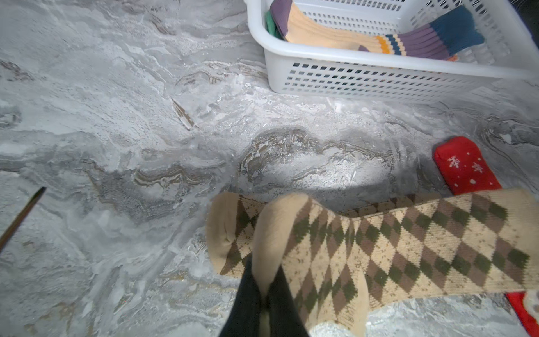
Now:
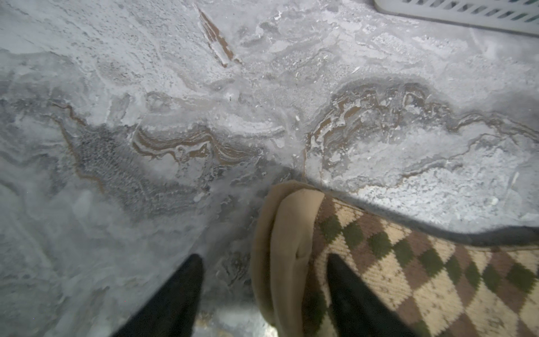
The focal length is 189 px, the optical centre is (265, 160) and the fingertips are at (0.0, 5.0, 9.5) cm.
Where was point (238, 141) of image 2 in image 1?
[198, 171]
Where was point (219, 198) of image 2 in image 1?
[188, 205]
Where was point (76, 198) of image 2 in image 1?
[100, 215]
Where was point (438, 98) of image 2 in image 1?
[311, 136]
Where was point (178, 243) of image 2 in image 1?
[165, 234]
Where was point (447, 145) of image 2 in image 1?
[317, 161]
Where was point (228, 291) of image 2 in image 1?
[195, 257]
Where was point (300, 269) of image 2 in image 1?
[228, 237]
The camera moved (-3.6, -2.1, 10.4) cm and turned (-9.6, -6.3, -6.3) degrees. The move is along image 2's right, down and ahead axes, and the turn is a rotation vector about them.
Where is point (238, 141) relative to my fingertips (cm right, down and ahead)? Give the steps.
In image 1: (198, 171)
Lens distortion: small
With the camera's turn undone = (198, 171) rotated by (9.6, 6.3, 6.3) degrees = (221, 133)
Disparity in x = 221 - 238 = -17 px
Pixels from centre = 221 - 265 = -44 px
Depth = (focal length * move right - pixels from centre * move ahead) / disparity = (189 * (-3.6) - (-44) * 10.4) / (-17) = (-680.4 - (-457.6)) / (-17) = -222.8 / (-17) = 13.1 cm
Right of the camera = (x - centre x) * depth / focal length = (238 - 265) * 13.1 / 189 = -1.9 cm
Down from the camera = (y - centre y) * depth / focal length = (141 - 160) * 13.1 / 189 = -1.3 cm
Offset = (right, down, depth) - fingertips = (-1.9, -1.3, 13.1) - (0.0, 5.0, 9.5) = (-1.9, -6.3, 3.6) cm
Is that point where the fingertips would close? no
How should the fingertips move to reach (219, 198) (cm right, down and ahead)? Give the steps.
In image 1: (188, 205)
Lens distortion: small
With the camera's turn undone = (188, 205) rotated by (9.6, 6.3, 6.3) degrees = (210, 164)
Disparity in y = 164 - 198 = -34 px
Pixels from centre = 164 - 160 = 4 px
Depth = (focal length * move down - pixels from centre * move ahead) / disparity = (189 * (-2.1) - 4 * 10.4) / (-34) = (-396.9 - 41.6) / (-34) = -438.5 / (-34) = 12.9 cm
Right of the camera = (x - centre x) * depth / focal length = (219 - 265) * 12.9 / 189 = -3.1 cm
Down from the camera = (y - centre y) * depth / focal length = (198 - 160) * 12.9 / 189 = 2.6 cm
Offset = (right, down, depth) - fingertips = (-3.1, 2.6, 12.9) - (0.0, 5.0, 9.5) = (-3.1, -2.4, 3.4) cm
Is that point where the fingertips would close? no
